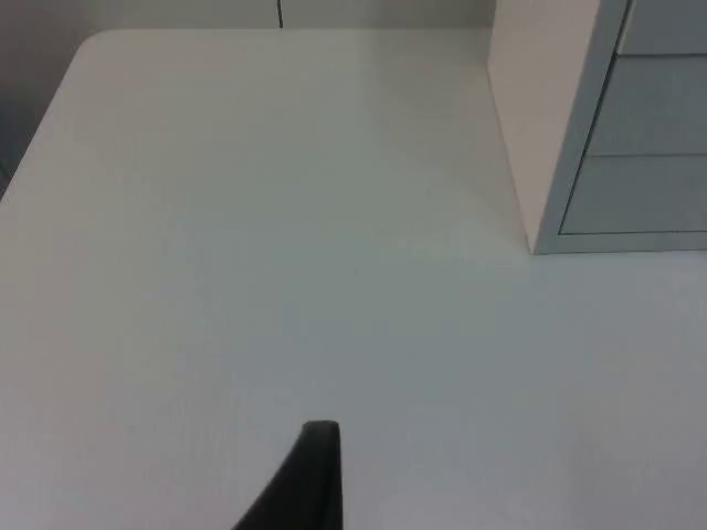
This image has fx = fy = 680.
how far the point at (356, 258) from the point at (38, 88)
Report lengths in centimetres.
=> approximately 51.2 centimetres
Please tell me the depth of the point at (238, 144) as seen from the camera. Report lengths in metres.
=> approximately 0.614 metres
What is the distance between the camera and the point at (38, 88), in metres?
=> approximately 0.803 metres
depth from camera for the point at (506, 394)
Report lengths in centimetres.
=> approximately 44.3 centimetres
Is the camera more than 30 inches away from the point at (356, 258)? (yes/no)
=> no
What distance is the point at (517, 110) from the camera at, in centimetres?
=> approximately 55.8 centimetres
